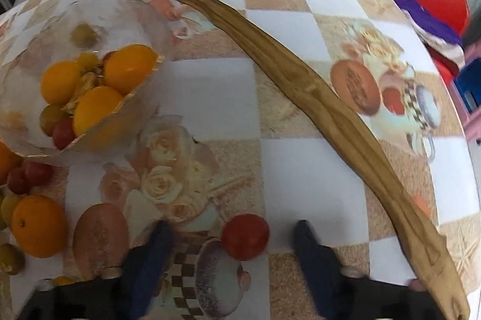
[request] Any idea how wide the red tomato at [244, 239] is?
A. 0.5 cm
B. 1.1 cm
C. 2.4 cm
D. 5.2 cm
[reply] C
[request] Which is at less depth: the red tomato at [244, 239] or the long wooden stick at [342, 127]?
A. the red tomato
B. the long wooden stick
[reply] A
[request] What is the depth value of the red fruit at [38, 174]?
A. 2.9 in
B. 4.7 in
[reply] B
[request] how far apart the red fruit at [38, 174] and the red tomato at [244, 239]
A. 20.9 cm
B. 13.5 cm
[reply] B
